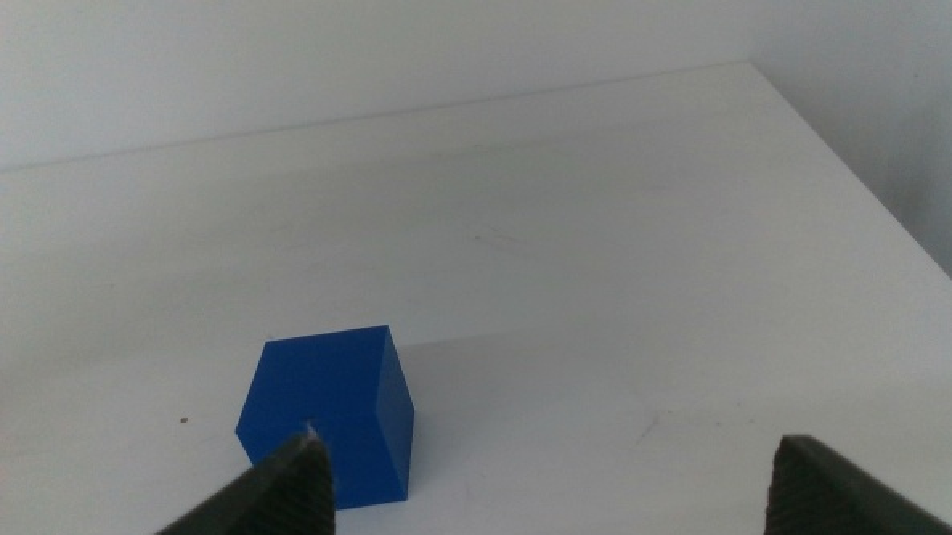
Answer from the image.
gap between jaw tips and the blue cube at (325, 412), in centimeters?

about 15.0 cm

